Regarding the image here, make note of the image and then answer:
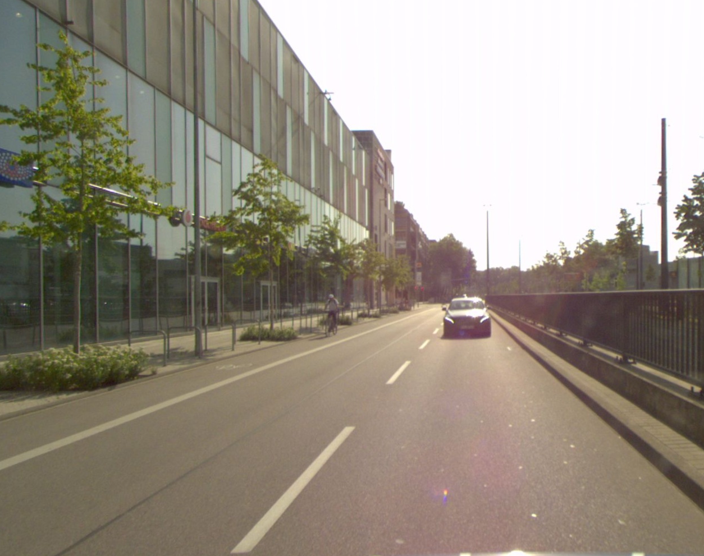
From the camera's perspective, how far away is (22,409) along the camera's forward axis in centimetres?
966

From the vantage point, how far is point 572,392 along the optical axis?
718 centimetres

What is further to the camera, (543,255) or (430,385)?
(543,255)

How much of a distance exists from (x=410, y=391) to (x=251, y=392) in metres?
2.96

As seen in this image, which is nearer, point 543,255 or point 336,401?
point 336,401

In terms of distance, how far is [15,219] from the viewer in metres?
10.6

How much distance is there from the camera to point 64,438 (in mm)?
7567

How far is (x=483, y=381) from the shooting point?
9.45m

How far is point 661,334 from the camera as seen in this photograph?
5.05 metres

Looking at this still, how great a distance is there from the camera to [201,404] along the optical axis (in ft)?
30.1

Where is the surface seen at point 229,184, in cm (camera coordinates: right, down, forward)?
(-526, -434, 2606)

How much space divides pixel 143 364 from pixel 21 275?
278 ft

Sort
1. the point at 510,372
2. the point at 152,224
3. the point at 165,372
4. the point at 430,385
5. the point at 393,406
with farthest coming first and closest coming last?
the point at 165,372
the point at 152,224
the point at 510,372
the point at 430,385
the point at 393,406

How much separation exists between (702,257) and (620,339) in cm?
1441

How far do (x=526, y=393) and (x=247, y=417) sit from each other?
4.38 meters

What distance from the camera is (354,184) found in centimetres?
5169

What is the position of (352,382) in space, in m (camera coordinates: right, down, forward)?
(0.13, 2.08, 10.29)

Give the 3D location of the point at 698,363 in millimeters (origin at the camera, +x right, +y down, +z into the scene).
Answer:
(3225, 793, 4138)

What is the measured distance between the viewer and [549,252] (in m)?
56.1

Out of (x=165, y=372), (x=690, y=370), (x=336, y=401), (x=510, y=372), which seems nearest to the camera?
(x=690, y=370)

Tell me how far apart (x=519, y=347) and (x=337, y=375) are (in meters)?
6.41

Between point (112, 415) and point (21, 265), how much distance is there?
87413mm

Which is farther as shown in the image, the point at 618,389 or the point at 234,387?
the point at 234,387
